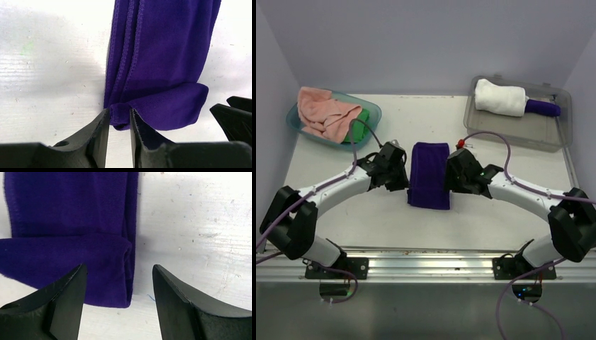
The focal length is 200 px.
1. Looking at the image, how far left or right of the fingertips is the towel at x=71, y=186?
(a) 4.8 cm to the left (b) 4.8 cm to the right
a
